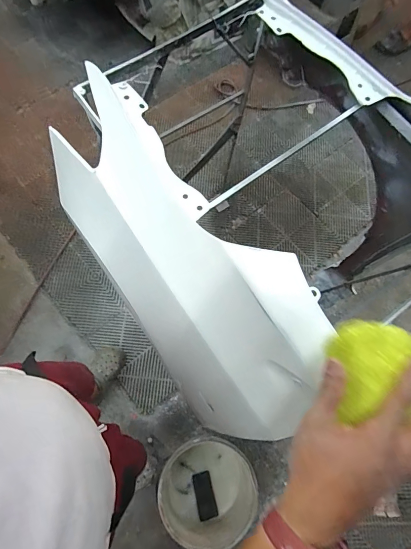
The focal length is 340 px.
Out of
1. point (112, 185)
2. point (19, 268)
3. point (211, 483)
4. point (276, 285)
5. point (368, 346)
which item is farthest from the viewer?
point (19, 268)

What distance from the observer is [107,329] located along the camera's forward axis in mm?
1476

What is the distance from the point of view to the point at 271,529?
12.25 inches

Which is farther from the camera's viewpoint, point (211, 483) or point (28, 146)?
point (28, 146)

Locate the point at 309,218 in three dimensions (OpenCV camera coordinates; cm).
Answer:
(52.2, -28.0, 172.3)

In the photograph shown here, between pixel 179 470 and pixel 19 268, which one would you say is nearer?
pixel 179 470

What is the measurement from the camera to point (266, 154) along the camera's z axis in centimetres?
183.4

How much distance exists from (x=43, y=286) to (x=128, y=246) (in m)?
0.853

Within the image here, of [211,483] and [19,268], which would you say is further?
[19,268]

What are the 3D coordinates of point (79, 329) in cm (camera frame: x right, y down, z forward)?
(-54.0, 23.6, 147.5)

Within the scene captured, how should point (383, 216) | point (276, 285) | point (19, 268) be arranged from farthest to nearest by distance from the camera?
point (19, 268)
point (383, 216)
point (276, 285)

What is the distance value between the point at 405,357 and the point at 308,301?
173mm

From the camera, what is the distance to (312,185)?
178.3 cm

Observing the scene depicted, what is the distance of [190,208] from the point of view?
1.941 feet

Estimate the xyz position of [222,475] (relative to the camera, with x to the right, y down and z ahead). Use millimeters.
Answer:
(61, 716, 1232)

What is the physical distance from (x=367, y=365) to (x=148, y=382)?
3.938 ft

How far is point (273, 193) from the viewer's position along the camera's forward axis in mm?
1741

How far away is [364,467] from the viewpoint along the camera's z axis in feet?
0.975

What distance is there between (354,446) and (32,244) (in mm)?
1632

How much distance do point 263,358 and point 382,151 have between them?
68.6 cm

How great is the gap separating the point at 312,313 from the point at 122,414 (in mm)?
1128

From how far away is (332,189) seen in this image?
1804mm

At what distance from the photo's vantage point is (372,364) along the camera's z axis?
0.353 m
